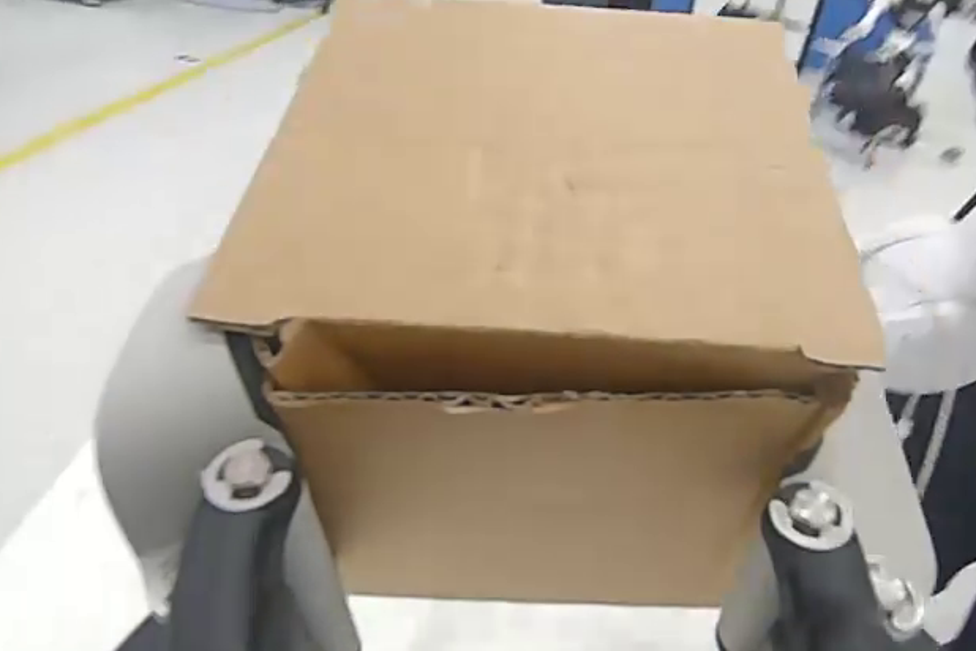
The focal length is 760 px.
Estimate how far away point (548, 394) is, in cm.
9.5
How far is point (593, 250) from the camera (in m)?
0.10
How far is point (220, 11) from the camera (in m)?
5.83
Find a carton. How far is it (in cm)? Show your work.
Location: (544, 240)
Endpoints: (199, 288), (876, 318)
Size in pixels = sqrt((876 - 199)**2 + (318 - 288)**2) = 678 px
Real size ~ 8.5 cm
Distance from the camera = focal length * real size / size in pixels = 760 * 8.5 / 678 = 9.5 cm
